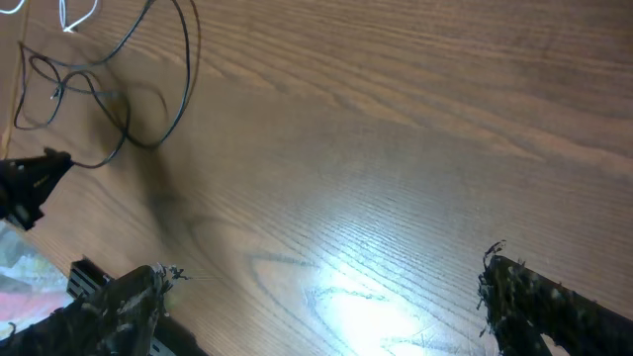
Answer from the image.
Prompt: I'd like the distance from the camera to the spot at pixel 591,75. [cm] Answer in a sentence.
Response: The range from the camera to the spot at pixel 591,75 is 25.7 cm.

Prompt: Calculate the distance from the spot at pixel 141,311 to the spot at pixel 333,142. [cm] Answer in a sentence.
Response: distance from the spot at pixel 141,311 to the spot at pixel 333,142 is roughly 29.3 cm

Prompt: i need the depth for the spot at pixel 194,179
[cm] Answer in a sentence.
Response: The range from the camera to the spot at pixel 194,179 is 45.8 cm.

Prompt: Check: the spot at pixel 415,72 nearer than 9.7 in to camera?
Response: No.

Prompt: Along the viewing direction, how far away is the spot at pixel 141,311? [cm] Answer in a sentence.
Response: In camera coordinates, the spot at pixel 141,311 has a depth of 8.5 cm.

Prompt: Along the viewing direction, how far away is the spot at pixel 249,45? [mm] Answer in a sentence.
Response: Relative to the camera, the spot at pixel 249,45 sits at a depth of 410 mm.

